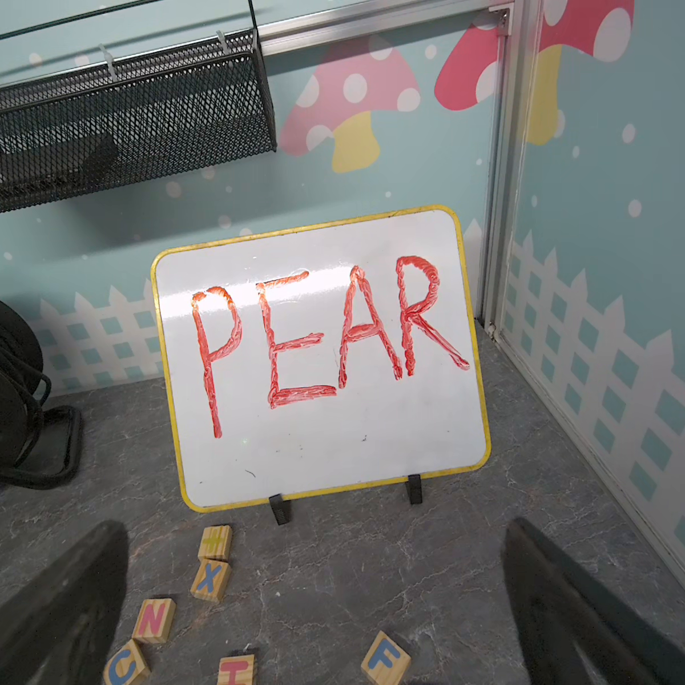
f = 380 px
Query: In this image, is the whiteboard narrower than 70cm? Write 1 for yes and 0 for no.
Result: 1
Query: the depth at the whiteboard in centimetres?
Result: 43.6cm.
